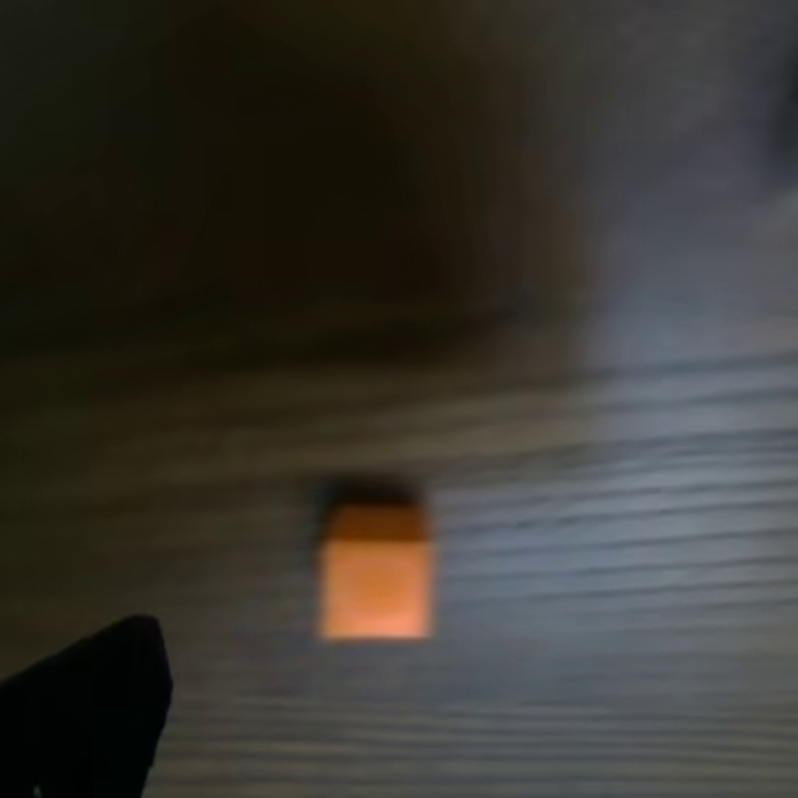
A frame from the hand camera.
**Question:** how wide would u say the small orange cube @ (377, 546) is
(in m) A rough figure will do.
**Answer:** 0.03 metres.

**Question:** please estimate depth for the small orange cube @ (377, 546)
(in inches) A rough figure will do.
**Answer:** 7 inches.

